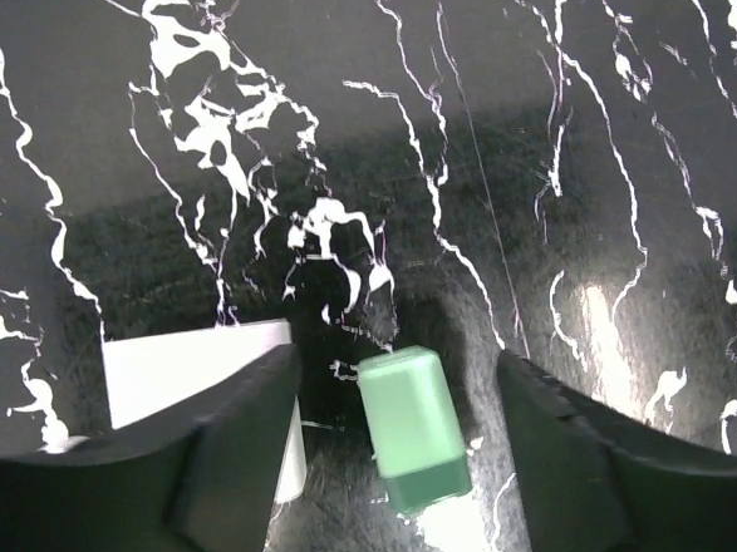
**Question:** How far left/right must the TCP travel to sit in line with the small green block @ (414, 428)? Reply in plain English.
**Answer:** The side offset from the fingertips to the small green block @ (414, 428) works out to 0.5 cm to the right.

**Question:** What distance separates the small green block @ (414, 428) from the camera? Reply in plain English.
**Answer:** In camera coordinates, the small green block @ (414, 428) has a depth of 14.4 cm.

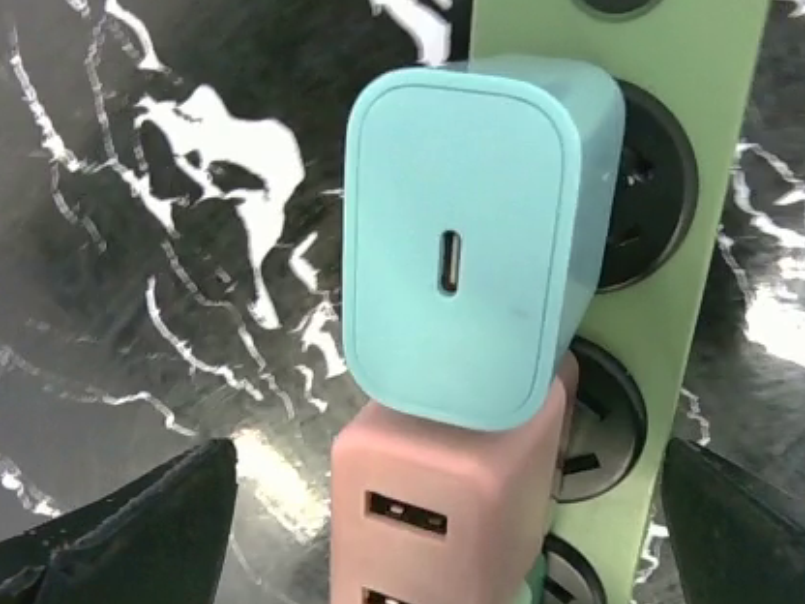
**Question:** How far left/right must the TCP travel to sit in line with the light-green socket @ (711, 62)? Reply in plain English.
**Answer:** The side offset from the fingertips to the light-green socket @ (711, 62) works out to 4.2 cm to the right.

**Question:** What distance separates the light-green socket @ (711, 62) from the camera? Reply in plain English.
**Answer:** In camera coordinates, the light-green socket @ (711, 62) has a depth of 11.8 cm.

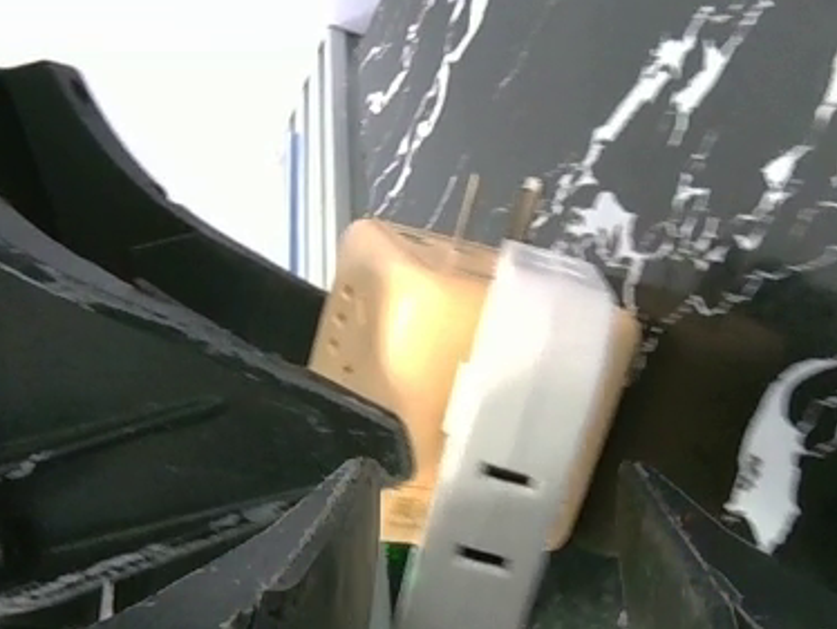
**Question:** How far left/right must the TCP travel to sit in line with the cube @ (368, 323)? Reply in plain English.
**Answer:** The side offset from the fingertips to the cube @ (368, 323) works out to 2.6 cm to the left.

**Question:** What distance separates the white plug @ (509, 446) from the camera? Reply in plain English.
**Answer:** In camera coordinates, the white plug @ (509, 446) has a depth of 15.1 cm.

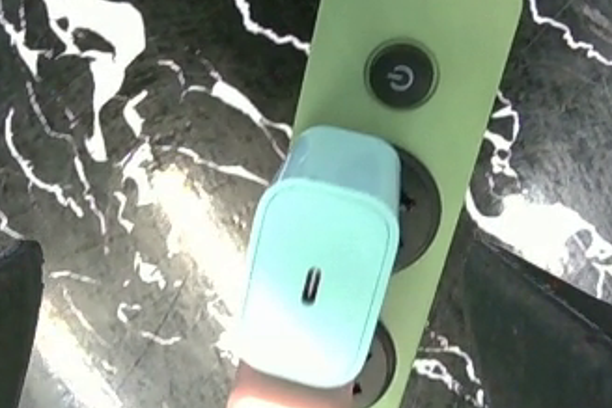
**Question:** How far left/right must the TCP travel to sit in line with the light-blue plug @ (316, 278)? Reply in plain English.
**Answer:** The side offset from the fingertips to the light-blue plug @ (316, 278) works out to 1.3 cm to the right.

**Question:** What distance separates the light-blue plug @ (316, 278) from the camera? Reply in plain English.
**Answer:** In camera coordinates, the light-blue plug @ (316, 278) has a depth of 14.3 cm.

